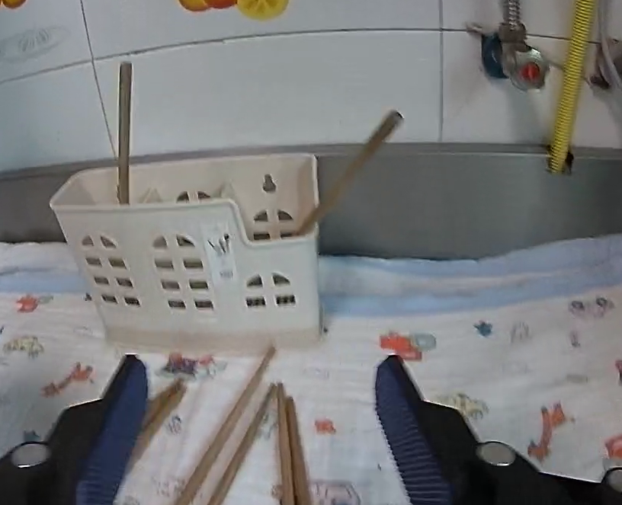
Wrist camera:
**Question:** What distance separates the patterned cloth seen at (565, 414) from the camera? Roughly is fine. Reply in plain English.
**Answer:** From the viewpoint of this photo, the patterned cloth seen at (565, 414) is 29 cm away.

**Question:** dist point (178, 503) to point (61, 16)? Roughly is fine. Reply in plain English.
**Answer:** The straight-line distance between point (178, 503) and point (61, 16) is 44 cm.

**Question:** What's the depth to point (178, 503)? Roughly is fine. Reply in plain English.
**Answer:** The camera is separated from point (178, 503) by 25 cm.

**Question:** Along the viewing direction, how far away is the cream utensil holder seen at (199, 262)? Roughly is fine. Reply in plain English.
**Answer:** The depth of the cream utensil holder seen at (199, 262) is 32 cm.

